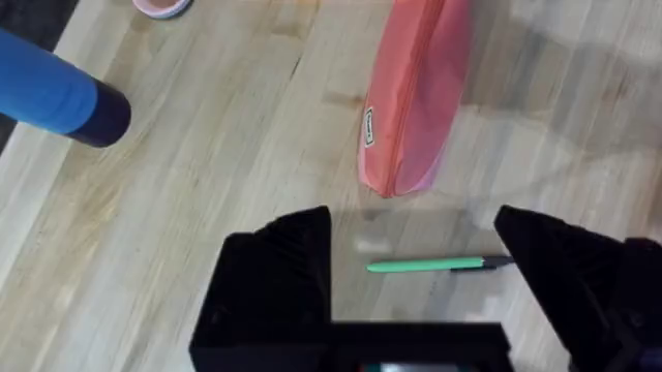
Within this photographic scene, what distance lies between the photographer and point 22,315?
1.437 feet

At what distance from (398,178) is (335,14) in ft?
0.750

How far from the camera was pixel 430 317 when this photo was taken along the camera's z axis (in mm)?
380

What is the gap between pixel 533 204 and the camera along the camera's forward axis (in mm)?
383

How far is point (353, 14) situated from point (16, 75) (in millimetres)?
338

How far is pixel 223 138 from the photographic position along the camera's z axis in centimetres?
44.0

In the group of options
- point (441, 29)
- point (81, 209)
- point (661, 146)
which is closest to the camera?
point (441, 29)

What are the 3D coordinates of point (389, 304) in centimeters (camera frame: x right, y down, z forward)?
(6.3, 11.7, 38.6)

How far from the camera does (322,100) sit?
43.0 cm

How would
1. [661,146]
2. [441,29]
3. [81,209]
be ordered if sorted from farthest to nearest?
[81,209]
[661,146]
[441,29]

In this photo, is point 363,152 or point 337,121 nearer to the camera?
point 363,152

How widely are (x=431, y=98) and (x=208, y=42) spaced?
0.943ft

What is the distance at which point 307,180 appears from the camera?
418 millimetres

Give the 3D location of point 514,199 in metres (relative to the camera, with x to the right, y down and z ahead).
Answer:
(0.191, 0.010, 0.386)

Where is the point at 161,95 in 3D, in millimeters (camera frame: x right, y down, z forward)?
(-203, -115, 460)

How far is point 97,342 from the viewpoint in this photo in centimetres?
42.1

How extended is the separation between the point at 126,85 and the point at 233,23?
154mm

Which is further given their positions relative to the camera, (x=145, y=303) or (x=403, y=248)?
(x=145, y=303)

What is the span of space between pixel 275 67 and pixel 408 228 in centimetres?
24.1

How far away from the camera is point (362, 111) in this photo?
422 millimetres

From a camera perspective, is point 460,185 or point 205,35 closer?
point 460,185

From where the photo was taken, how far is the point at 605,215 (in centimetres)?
37.2

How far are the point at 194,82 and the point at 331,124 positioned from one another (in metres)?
0.178
